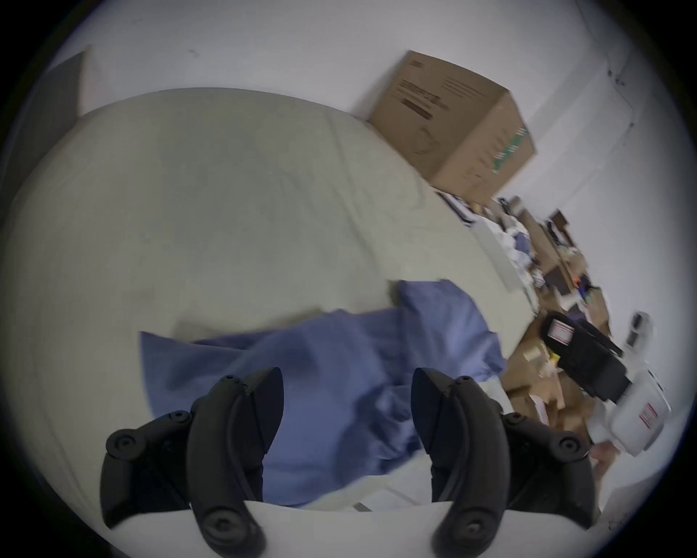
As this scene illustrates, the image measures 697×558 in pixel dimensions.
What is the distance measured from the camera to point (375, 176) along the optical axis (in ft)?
1.54

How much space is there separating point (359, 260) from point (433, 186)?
24.08 inches

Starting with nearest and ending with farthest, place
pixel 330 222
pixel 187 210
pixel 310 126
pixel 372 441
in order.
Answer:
pixel 372 441, pixel 187 210, pixel 330 222, pixel 310 126

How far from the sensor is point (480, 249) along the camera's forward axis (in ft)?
1.91

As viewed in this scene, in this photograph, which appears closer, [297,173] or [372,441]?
[372,441]

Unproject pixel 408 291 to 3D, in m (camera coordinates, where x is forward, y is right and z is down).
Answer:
(0.275, 0.082, 0.015)

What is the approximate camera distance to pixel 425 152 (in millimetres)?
668

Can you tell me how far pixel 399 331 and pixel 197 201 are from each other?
1.010 ft

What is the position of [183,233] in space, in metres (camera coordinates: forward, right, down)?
(0.184, -0.191, -0.054)

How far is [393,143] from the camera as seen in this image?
79.1cm

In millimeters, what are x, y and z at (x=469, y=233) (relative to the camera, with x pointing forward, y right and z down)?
(605, 405, -156)

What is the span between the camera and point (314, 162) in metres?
0.38

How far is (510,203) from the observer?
194.2 centimetres

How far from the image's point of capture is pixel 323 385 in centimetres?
16.6

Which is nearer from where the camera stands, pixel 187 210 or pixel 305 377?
pixel 305 377

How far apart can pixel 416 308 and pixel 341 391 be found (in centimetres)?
14.6

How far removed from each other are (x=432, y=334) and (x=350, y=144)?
1.835ft

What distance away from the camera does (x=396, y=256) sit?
0.33 meters

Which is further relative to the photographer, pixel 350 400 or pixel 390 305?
pixel 390 305

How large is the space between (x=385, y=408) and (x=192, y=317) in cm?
20.6

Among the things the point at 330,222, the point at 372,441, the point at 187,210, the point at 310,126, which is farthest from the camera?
the point at 310,126

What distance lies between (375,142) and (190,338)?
809 millimetres

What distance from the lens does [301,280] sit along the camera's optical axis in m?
0.23
